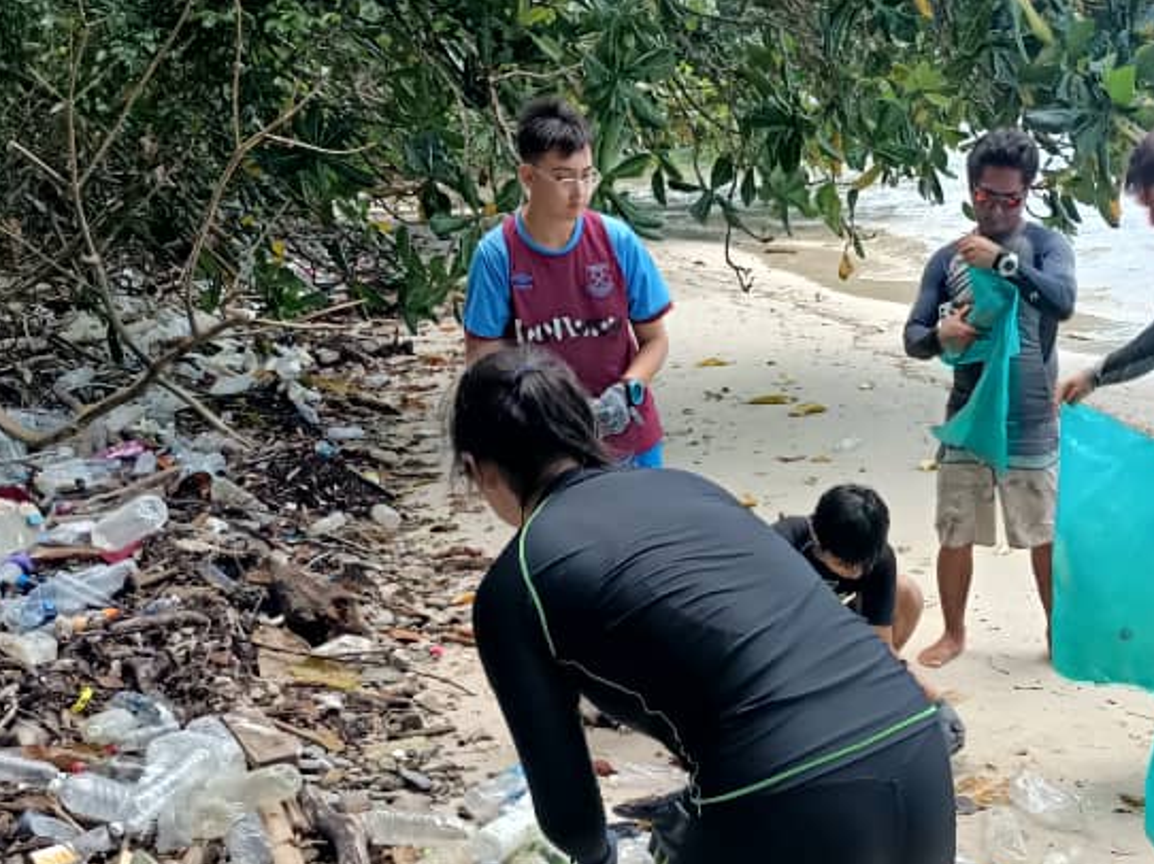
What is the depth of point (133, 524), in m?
5.31
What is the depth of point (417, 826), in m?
3.80
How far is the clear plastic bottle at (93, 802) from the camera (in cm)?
363.5
